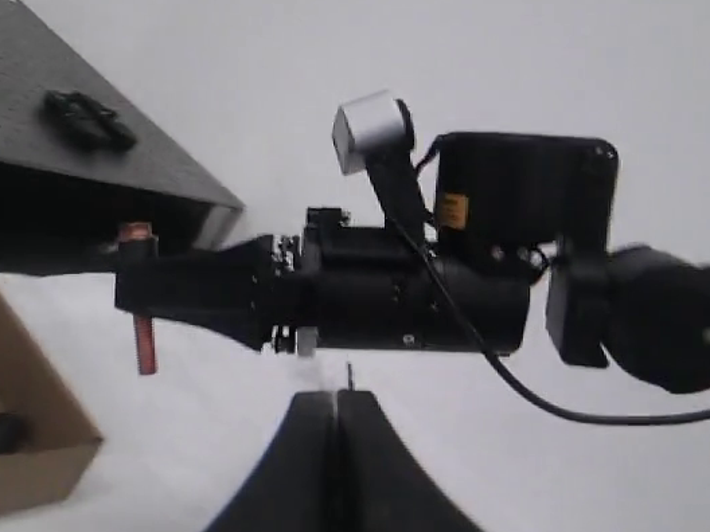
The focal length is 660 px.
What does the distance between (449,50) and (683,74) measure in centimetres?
24.8

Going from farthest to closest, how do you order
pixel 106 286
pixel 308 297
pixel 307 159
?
pixel 307 159 → pixel 106 286 → pixel 308 297

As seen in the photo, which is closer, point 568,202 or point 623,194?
point 568,202

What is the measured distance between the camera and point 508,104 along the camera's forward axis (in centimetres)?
74.8

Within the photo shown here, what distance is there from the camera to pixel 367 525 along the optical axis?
77 mm

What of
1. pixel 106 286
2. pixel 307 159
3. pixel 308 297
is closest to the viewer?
pixel 308 297

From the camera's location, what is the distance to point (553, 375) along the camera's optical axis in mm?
728

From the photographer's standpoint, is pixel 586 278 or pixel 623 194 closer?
pixel 586 278

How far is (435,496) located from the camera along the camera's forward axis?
0.272 ft

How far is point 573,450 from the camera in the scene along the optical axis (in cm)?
72.2

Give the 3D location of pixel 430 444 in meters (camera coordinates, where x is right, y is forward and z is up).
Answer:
(0.080, 0.715, -0.189)

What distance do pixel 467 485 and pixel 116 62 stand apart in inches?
31.52

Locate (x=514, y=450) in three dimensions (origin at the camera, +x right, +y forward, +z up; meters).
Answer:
(0.176, 0.749, -0.204)

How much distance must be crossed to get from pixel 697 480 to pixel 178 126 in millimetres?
784

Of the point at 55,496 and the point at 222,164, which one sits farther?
the point at 222,164

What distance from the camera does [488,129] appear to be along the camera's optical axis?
0.758 m

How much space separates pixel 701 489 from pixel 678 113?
369 mm

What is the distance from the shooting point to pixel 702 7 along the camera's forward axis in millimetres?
666

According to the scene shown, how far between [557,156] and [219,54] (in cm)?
71.5

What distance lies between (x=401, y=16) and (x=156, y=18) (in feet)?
1.316

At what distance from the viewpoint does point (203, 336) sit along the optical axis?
60.8 cm

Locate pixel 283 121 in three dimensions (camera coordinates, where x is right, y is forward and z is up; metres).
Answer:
(-0.097, 0.892, 0.196)

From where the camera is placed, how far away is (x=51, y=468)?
1.170 feet
